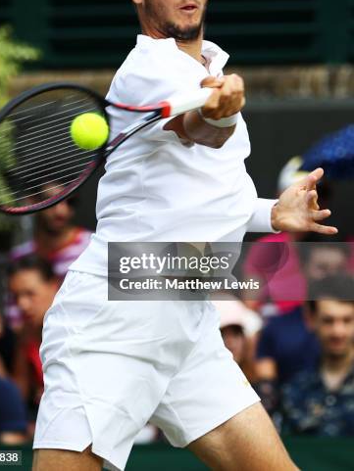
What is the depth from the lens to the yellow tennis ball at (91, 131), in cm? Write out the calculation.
Edges: (69, 131), (109, 131)
Physical size across the view ~ 11.2 cm
Apparent size = 109 - 69 = 40 px
Focal length ~ 2600 px
Depth = focal length * physical size / apparent size = 2600 * 11.2 / 40 = 728.0 cm
